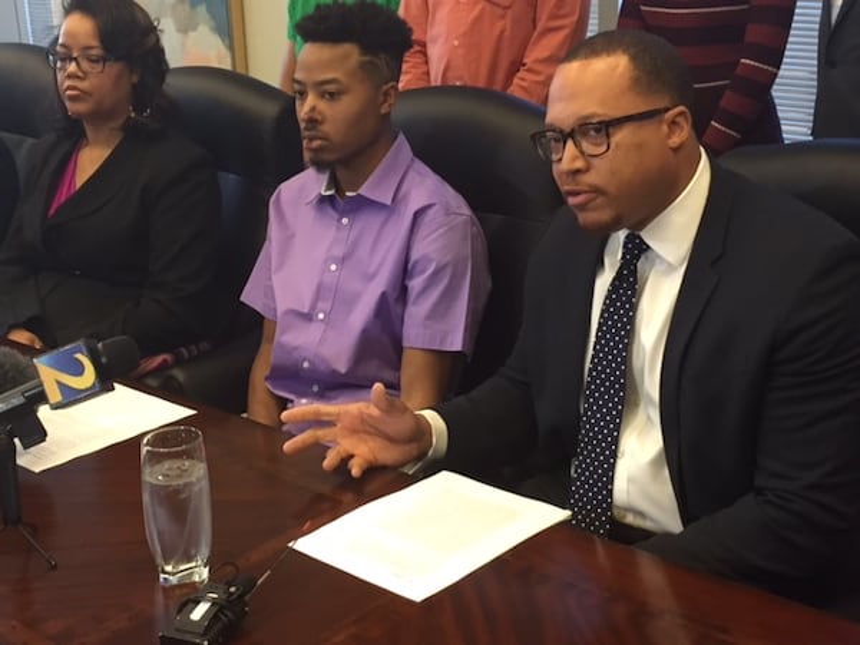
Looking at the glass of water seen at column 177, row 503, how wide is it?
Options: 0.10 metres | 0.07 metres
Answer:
0.07 metres
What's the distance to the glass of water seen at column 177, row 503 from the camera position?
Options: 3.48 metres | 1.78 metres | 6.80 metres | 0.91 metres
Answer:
1.78 metres
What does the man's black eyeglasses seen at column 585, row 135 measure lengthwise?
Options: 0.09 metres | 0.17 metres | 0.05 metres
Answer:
0.17 metres
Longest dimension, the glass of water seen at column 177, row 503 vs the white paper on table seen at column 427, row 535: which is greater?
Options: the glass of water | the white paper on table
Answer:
the white paper on table
